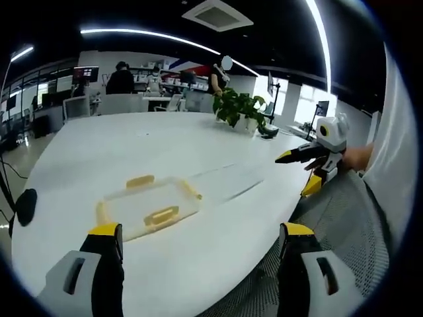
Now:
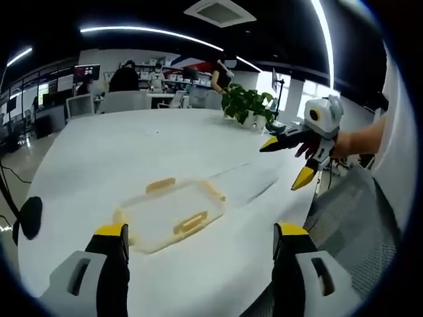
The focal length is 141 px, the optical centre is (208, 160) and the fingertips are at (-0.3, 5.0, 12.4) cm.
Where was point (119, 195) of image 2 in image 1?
[104, 189]
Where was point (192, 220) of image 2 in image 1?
[163, 213]
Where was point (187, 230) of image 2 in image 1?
[158, 222]
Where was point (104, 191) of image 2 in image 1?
[91, 186]
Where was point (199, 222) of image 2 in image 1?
[171, 216]
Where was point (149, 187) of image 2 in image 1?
[129, 183]
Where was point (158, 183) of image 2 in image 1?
[138, 180]
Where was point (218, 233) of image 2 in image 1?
[189, 228]
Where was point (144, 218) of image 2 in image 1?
[123, 210]
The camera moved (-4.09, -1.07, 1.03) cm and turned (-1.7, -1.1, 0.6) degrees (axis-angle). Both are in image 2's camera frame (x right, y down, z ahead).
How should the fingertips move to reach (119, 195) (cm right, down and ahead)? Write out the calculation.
Match in image 1: (104, 189)
Lens distortion: too large to triangulate
Estimated depth ≈ 23.1 cm
Right of the camera ≈ -17.3 cm
Down from the camera ≈ 6.9 cm
Offset = (right, down, depth) − fingertips = (-17.3, 6.9, 23.1) − (-0.3, 5.0, 12.4) = (-17.0, 1.9, 10.7) cm
Would the fingertips close on that exact spot? no
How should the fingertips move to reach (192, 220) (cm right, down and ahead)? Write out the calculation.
Match in image 1: (163, 213)
Lens distortion: too large to triangulate
Estimated depth ≈ 18.5 cm
Right of the camera ≈ -2.2 cm
Down from the camera ≈ 8.5 cm
Offset = (right, down, depth) − fingertips = (-2.2, 8.5, 18.5) − (-0.3, 5.0, 12.4) = (-1.9, 3.5, 6.1) cm
Would the fingertips close on that exact spot? no
